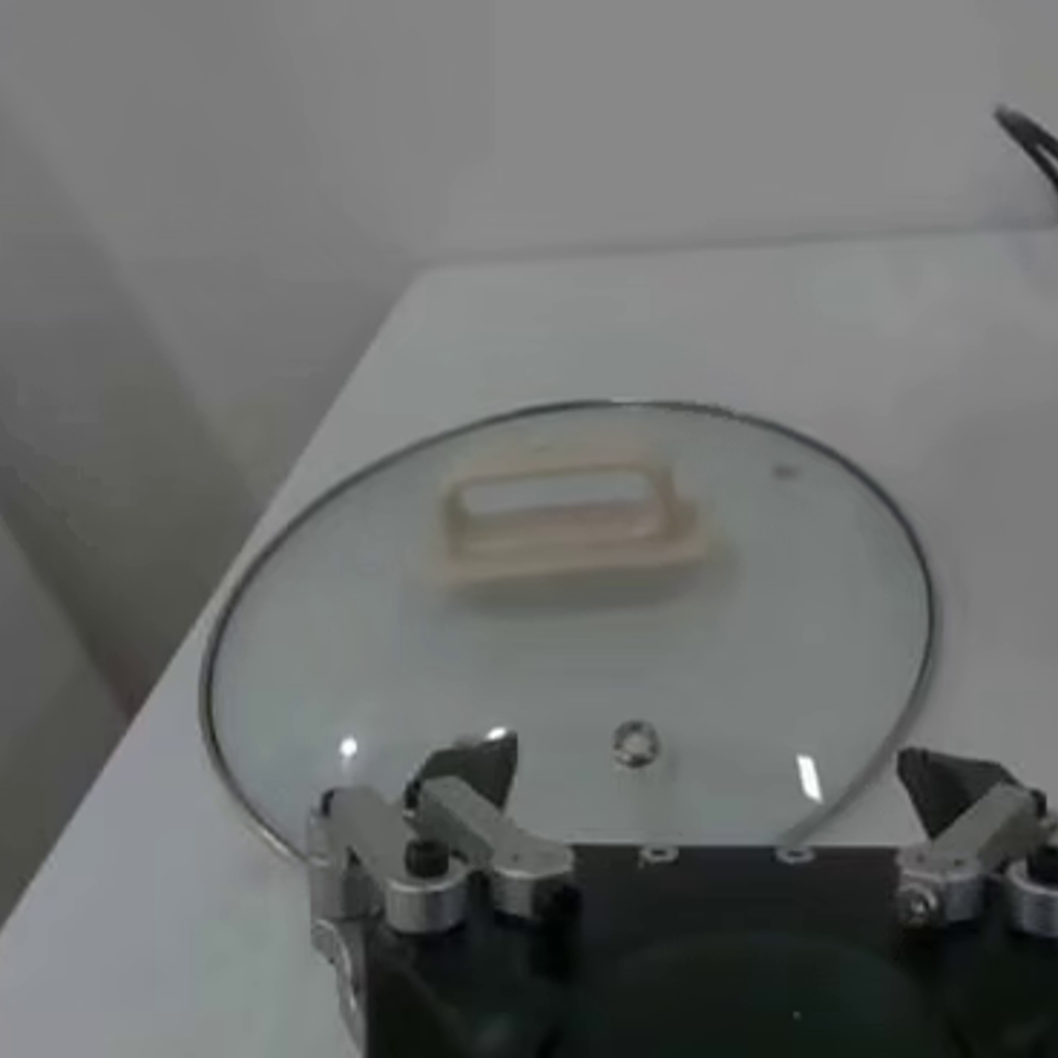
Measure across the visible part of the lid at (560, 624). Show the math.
True size ≈ 27.6 cm
Edges: (215, 633), (936, 616)
Size in the image = √((936 - 215)² + (633 - 616)²) = 721 px
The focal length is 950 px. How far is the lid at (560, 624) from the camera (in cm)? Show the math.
Depth = focal length × true size / size in the image = 950 × 27.6 / 721 = 36.4 cm
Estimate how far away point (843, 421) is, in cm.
46.2
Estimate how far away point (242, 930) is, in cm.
27.6
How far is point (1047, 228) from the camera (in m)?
0.624
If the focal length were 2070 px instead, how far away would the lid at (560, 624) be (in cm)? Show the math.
Depth = focal length × true size / size in the image = 2070 × 27.6 / 721 = 79.2 cm
